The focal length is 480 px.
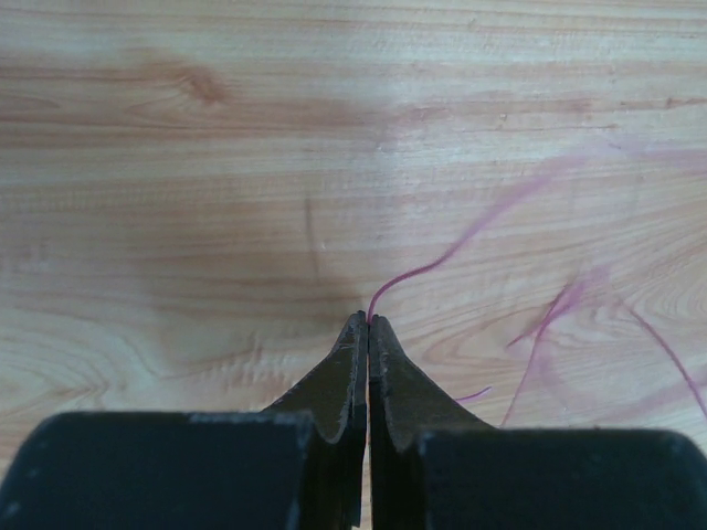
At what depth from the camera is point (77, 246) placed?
0.402 ft

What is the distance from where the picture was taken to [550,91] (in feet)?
0.462

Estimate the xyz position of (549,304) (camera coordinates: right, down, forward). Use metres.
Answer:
(0.075, 0.015, 0.178)

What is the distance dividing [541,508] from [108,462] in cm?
2.9

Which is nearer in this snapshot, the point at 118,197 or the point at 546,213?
the point at 118,197

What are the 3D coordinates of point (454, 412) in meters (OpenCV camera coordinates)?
(0.017, 0.024, 0.078)

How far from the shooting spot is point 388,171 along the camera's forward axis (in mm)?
137

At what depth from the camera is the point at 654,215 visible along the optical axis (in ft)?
0.572

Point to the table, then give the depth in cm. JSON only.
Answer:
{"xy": [117, 166], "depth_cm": 11.7}

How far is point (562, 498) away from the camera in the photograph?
1.21 inches

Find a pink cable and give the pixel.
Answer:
[428, 267]

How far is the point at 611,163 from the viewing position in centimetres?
15.9

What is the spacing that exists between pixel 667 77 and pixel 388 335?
0.126m

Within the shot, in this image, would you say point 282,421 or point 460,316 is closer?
point 282,421

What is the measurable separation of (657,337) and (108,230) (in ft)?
0.716

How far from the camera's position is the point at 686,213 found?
0.587 feet

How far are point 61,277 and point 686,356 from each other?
25.4 cm

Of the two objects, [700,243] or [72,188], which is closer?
[72,188]

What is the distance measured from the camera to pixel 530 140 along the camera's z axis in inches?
5.74
